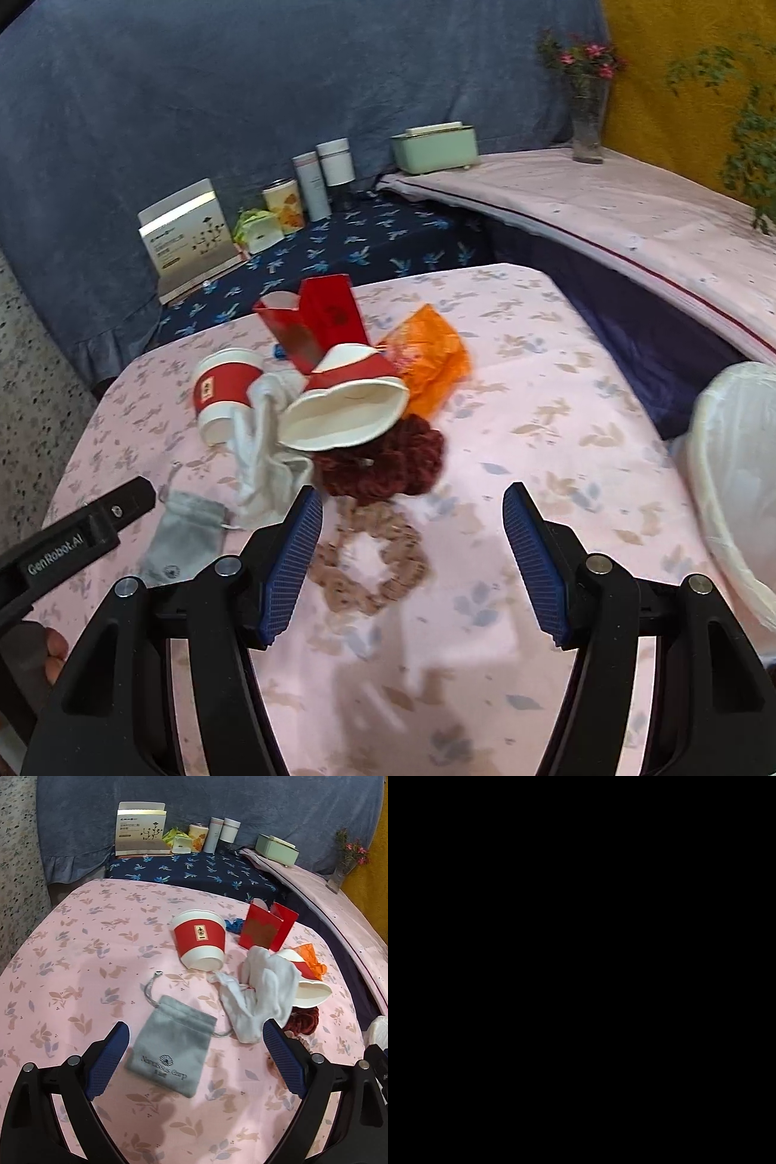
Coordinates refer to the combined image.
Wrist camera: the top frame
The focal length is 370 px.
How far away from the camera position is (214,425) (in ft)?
0.973

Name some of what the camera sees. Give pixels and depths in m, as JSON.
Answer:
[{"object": "orange wrapper", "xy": [428, 359], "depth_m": 0.297}]

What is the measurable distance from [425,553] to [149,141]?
1004mm

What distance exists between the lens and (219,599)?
6.3 cm

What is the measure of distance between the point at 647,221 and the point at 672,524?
500mm

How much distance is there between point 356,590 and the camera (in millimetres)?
192

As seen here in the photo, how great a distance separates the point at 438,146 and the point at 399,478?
0.827 meters

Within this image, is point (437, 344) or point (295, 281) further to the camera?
point (295, 281)

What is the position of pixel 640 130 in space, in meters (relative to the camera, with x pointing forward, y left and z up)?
(0.700, -0.725, 0.783)

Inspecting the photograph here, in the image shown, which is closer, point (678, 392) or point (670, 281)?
point (670, 281)

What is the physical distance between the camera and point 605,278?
0.553m

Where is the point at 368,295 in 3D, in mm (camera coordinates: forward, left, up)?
(453, 25, 115)

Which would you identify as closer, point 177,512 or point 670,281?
point 177,512

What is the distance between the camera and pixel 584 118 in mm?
743

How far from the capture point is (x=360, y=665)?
164 millimetres

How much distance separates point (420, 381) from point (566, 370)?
12.5 centimetres

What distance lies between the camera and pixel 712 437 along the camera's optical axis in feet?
0.637

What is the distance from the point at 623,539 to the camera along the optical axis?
17.9cm
